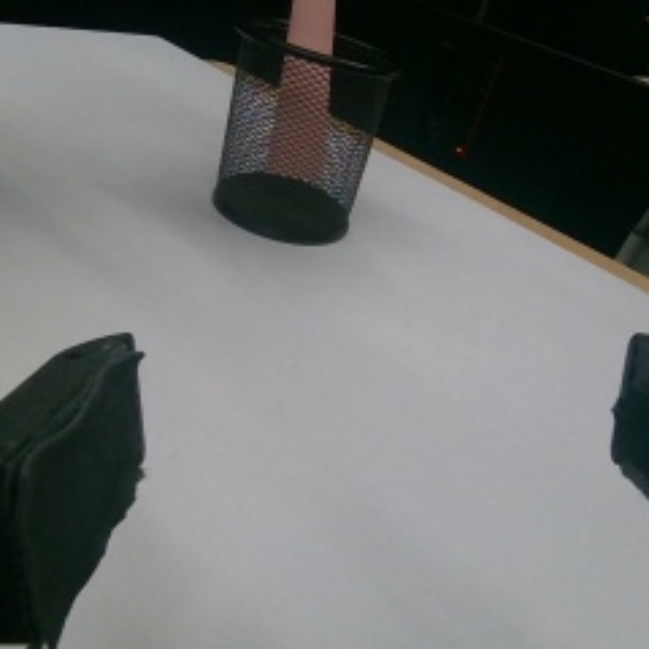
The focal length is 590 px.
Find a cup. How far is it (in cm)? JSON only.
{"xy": [306, 98], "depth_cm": 28.7}
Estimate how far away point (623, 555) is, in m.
0.20
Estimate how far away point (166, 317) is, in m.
0.24
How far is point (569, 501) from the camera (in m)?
0.21
